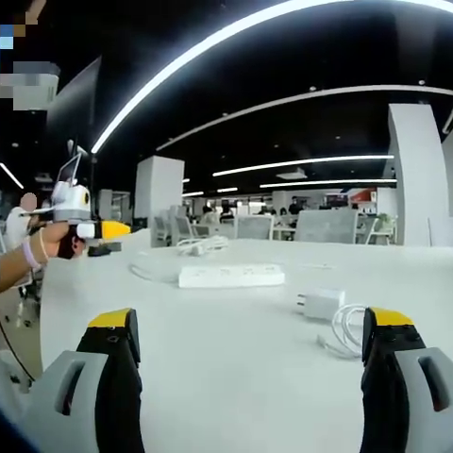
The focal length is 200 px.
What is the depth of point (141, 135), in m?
3.574
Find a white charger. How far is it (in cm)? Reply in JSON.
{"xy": [319, 303], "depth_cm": 23.1}
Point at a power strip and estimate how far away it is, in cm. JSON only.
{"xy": [232, 275], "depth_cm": 37.8}
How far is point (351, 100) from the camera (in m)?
2.346
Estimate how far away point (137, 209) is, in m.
4.478
